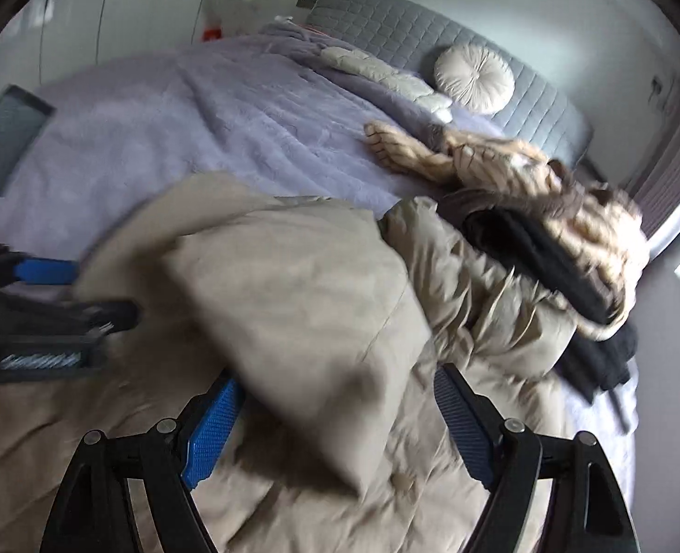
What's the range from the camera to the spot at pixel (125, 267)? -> about 14.4 cm
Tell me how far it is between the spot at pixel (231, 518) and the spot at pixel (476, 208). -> about 38.9 cm
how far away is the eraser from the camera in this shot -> no eraser visible
